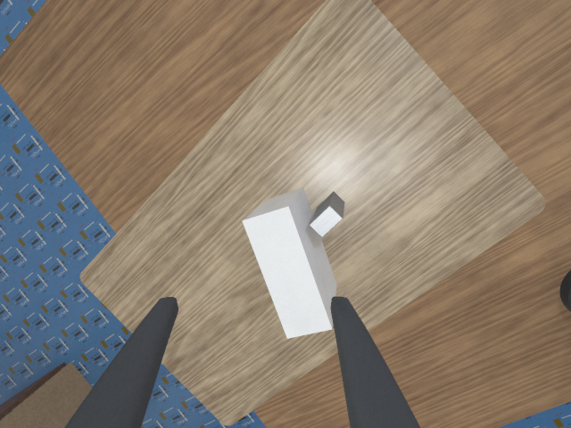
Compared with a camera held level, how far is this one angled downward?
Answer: about 72°
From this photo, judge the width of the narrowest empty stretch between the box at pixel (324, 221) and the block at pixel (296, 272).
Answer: about 9 mm
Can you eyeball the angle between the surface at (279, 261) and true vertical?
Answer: about 90°
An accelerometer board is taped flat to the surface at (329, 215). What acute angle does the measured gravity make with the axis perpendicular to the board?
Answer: about 1°
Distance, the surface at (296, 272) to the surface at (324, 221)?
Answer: about 69 mm
